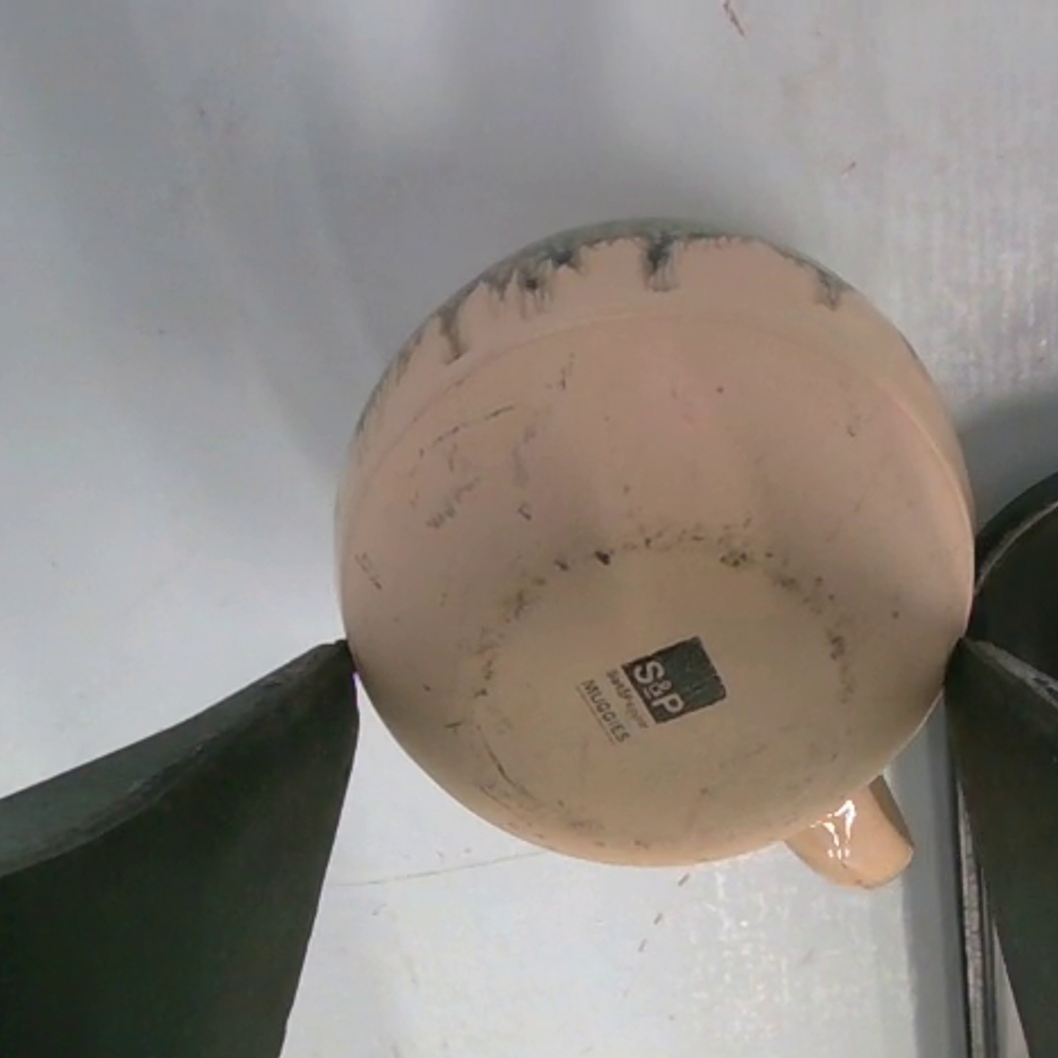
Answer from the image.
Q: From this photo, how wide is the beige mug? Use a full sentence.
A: Edge to edge, the beige mug spans 0.082 m.
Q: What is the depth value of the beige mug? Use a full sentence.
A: The beige mug is at a depth of 0.117 m.
